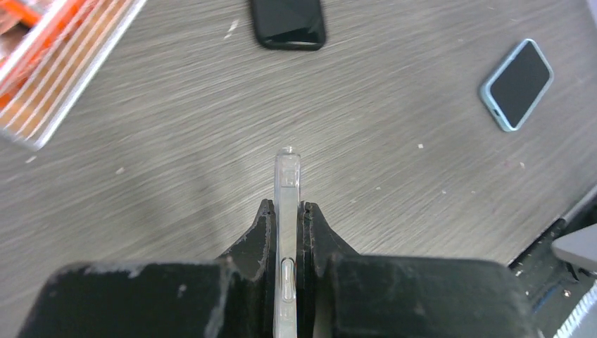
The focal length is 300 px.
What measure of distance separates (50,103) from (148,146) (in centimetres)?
7.0

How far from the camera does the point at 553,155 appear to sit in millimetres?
456

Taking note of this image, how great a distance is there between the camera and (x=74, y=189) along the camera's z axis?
221 mm

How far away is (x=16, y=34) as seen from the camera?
18.9 cm

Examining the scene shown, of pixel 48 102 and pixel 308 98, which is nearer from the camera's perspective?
pixel 48 102

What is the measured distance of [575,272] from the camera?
0.427 meters

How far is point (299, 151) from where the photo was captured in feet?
0.965

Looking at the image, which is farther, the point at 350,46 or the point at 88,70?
the point at 350,46

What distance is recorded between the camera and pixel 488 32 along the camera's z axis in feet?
1.423

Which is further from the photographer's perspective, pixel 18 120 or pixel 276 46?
pixel 276 46

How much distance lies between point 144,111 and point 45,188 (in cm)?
8.8

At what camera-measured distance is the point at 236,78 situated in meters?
0.280

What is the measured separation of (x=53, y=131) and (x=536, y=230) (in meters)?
0.558

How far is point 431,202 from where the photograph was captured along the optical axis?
1.149ft

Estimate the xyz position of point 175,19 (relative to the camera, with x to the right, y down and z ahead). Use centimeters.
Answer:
(-10.8, -13.2, 26.5)

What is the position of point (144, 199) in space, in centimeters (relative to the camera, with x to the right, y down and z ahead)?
(-12.1, 2.4, 23.8)

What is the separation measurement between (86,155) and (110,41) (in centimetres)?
9.3
